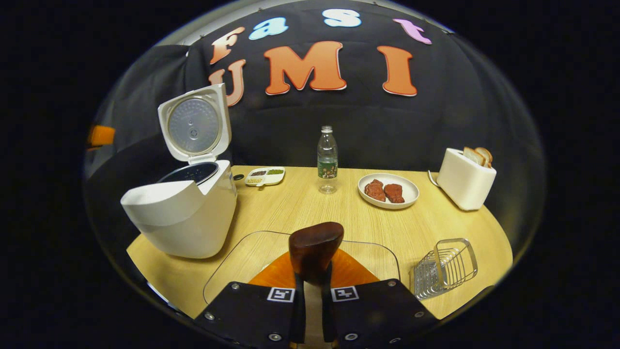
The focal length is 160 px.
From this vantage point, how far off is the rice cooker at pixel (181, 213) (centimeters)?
Approximately 16.9 cm.

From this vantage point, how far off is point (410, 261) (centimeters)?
Approximately 20.5 cm.

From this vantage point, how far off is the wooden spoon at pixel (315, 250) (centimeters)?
Approximately 7.8 cm.

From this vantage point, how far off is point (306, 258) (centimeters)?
Approximately 8.0 cm.

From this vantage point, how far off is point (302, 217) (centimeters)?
Approximately 37.9 cm.

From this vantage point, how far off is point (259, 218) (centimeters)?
Approximately 38.2 cm.

